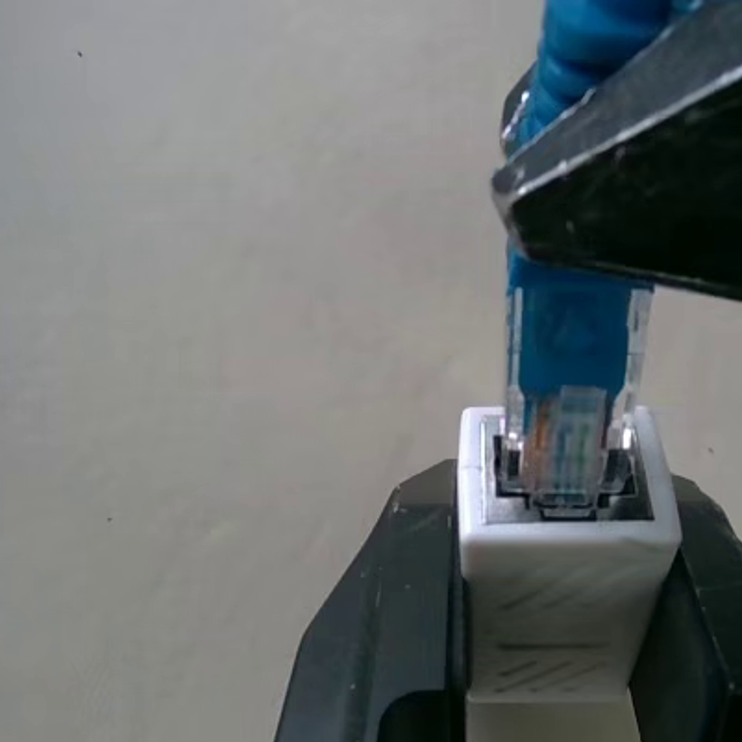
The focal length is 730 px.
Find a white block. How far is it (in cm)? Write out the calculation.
Pixel: (561, 591)
Opposite edges: (461, 555), (674, 555)
Span in the image = 674 - 461 = 213 px
Physical span: about 2.0 cm
Depth = focal length * physical span / span in the image = 730 * 2.0 / 213 = 6.9 cm
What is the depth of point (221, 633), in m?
0.093
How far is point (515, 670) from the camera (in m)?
0.080
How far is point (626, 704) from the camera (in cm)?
9.0
